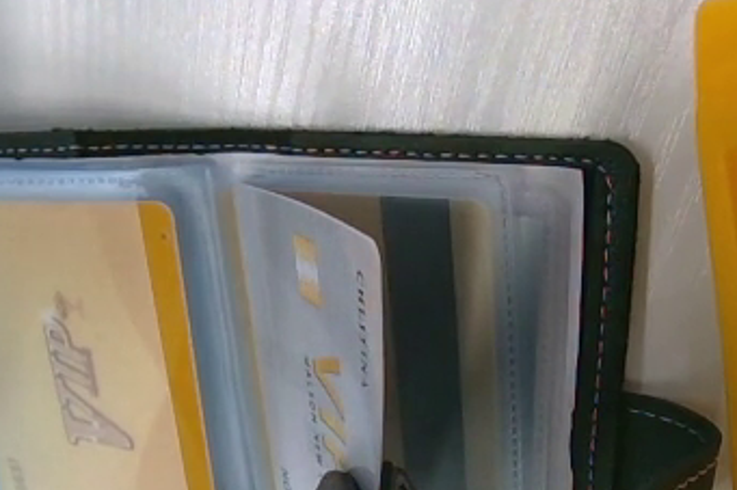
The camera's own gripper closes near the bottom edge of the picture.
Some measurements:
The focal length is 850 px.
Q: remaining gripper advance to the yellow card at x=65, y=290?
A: 1.5 inches or so.
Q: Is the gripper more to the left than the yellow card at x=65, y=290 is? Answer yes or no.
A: no
